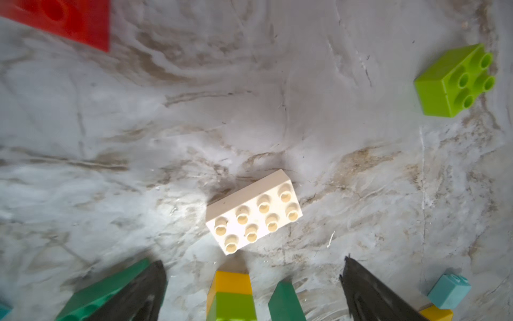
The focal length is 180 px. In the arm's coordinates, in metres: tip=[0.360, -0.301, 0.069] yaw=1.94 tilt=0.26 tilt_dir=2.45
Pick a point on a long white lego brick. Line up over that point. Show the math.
Long white lego brick: pixel (250, 214)
Where the gripper would land: (243, 227)
Offset right in the image ≈ 0.005 m
Offset up in the image ≈ 0.009 m
Image right, in the arm's axes = (cos(yaw), sin(yaw)) = (cos(1.94), sin(1.94)) = (-0.361, 0.933)
Image up, in the arm's axes = (-sin(yaw), cos(yaw)) = (-0.933, -0.361)
Move = offset right · image right + offset up · image up = 0.005 · (-0.361, 0.933) + 0.009 · (-0.933, -0.361) = (-0.010, 0.001) m
Target = tip + move = (0.360, -0.301) + (-0.010, 0.001) = (0.350, -0.300) m
Length of the move = √((-0.010)² + 0.001²) = 0.010 m
Lined up to begin with (within 0.02 m)? 0.010 < 0.02, so yes
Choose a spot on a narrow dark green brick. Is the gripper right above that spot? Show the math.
Narrow dark green brick: pixel (286, 310)
Where the gripper would land: (243, 227)
Offset right in the image ≈ 0.035 m
Offset up in the image ≈ -0.087 m
Image right, in the arm's axes = (cos(yaw), sin(yaw)) = (cos(1.94), sin(1.94)) = (-0.361, 0.933)
Image up, in the arm's axes = (-sin(yaw), cos(yaw)) = (-0.933, -0.361)
Move = offset right · image right + offset up · image up = 0.035 · (-0.361, 0.933) + (-0.087) · (-0.933, -0.361) = (0.069, 0.064) m
Target = tip + move = (0.360, -0.301) + (0.069, 0.064) = (0.429, -0.237) m
Length of the move = √(0.069² + 0.064²) = 0.094 m
Lined up (within 0.02 m)? 0.094 ≥ 0.02, so no
